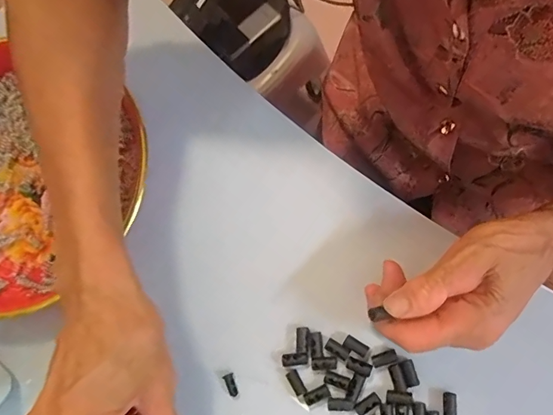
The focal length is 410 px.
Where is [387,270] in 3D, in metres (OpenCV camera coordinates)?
(0.073, 0.041, 0.256)

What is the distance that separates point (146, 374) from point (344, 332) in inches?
5.11

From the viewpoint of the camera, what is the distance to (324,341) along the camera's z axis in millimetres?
283

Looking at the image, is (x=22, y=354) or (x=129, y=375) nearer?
(x=129, y=375)

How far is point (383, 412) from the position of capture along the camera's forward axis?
259 mm

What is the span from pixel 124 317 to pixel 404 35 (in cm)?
26.0

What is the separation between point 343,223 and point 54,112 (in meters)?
0.20

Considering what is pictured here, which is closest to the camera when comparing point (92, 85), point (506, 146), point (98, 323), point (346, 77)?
point (98, 323)

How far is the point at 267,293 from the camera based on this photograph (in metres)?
0.32

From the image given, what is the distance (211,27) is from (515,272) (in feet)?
2.54

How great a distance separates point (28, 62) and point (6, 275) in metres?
0.18

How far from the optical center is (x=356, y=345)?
27.5 cm

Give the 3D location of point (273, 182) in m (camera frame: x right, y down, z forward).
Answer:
(0.000, -0.020, 0.359)

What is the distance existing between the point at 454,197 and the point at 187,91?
0.28 meters

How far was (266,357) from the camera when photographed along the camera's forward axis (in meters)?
0.29

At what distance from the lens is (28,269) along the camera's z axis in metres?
0.35

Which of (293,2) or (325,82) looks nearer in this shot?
(325,82)

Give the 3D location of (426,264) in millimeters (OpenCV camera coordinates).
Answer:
(109, 41, 278)

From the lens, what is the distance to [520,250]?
0.21m

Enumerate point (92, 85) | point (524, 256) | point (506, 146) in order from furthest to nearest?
point (506, 146) → point (92, 85) → point (524, 256)

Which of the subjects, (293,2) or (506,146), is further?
(293,2)

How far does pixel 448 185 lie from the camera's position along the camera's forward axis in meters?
0.41

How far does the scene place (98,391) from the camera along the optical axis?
0.22 m
